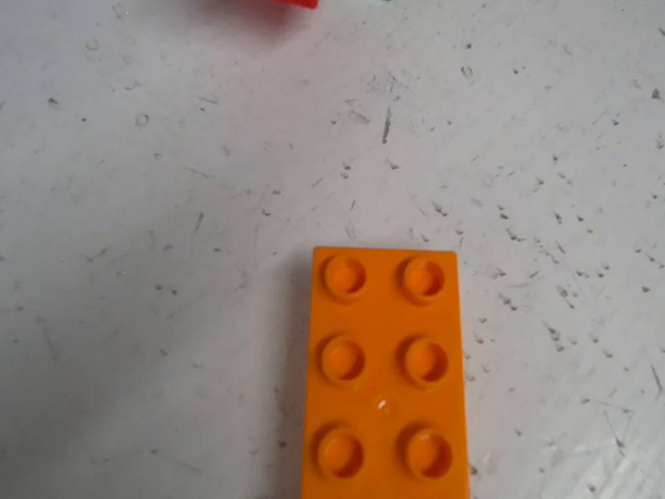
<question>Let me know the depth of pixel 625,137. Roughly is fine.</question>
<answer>Estimated at 0.13 m.</answer>
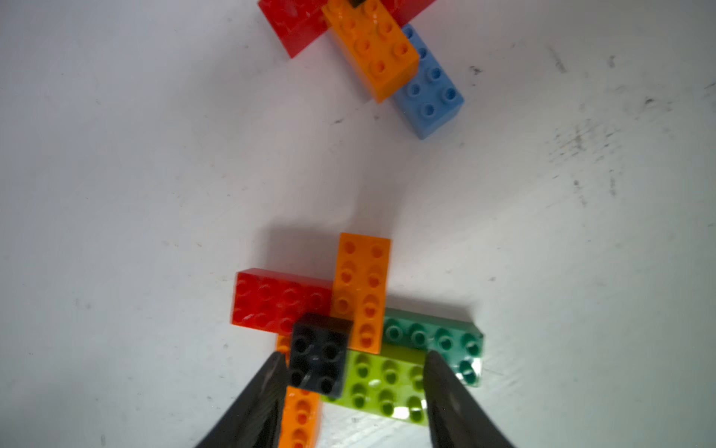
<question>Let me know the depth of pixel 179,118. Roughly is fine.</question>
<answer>Estimated at 0.22 m.</answer>
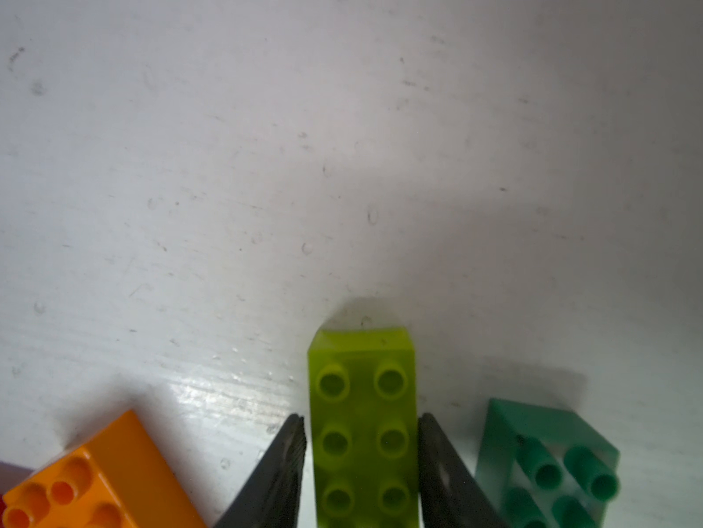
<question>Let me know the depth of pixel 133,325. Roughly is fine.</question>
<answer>Estimated at 0.11 m.</answer>
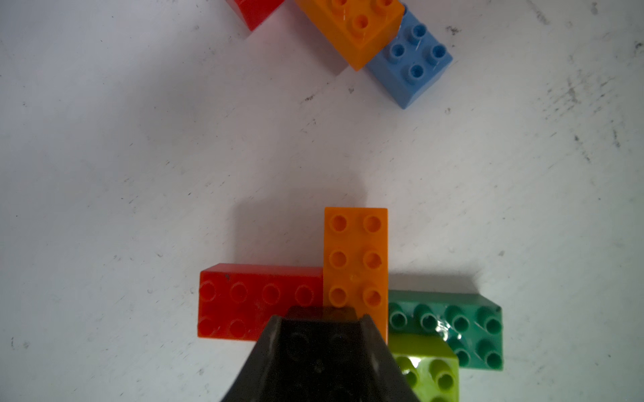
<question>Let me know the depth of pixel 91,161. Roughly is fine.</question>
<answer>Estimated at 0.16 m.</answer>
